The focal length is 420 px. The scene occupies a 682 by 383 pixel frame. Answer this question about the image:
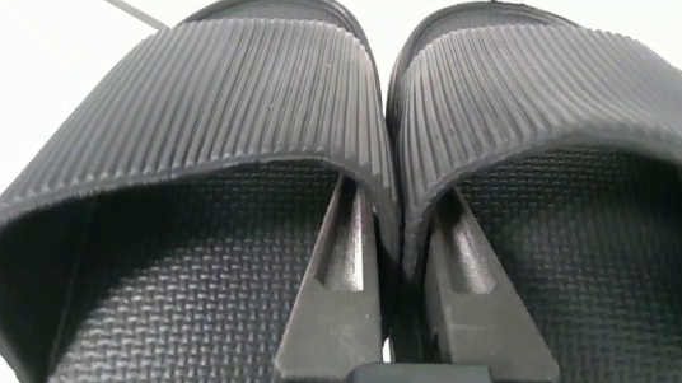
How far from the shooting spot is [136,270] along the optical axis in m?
0.097

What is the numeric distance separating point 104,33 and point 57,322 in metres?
1.820

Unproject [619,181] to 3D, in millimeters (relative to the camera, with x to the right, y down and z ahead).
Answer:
(71, -3, 103)

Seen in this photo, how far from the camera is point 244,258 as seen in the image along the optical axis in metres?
0.099

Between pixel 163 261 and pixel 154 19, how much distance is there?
66.07 inches

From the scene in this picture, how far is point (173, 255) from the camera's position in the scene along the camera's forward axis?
9.9cm

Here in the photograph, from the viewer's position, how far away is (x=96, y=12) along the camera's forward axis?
1642mm

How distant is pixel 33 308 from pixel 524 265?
10.5 cm

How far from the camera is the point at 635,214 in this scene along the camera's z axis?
99mm

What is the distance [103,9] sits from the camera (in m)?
1.646

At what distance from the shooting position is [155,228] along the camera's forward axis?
10.2 centimetres

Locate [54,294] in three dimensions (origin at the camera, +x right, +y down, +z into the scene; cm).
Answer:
(-6.0, 2.2, 9.1)

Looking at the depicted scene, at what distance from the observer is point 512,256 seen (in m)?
0.098

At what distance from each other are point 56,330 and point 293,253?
2.03 inches

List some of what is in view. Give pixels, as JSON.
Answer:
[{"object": "black slippers", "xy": [264, 98]}]
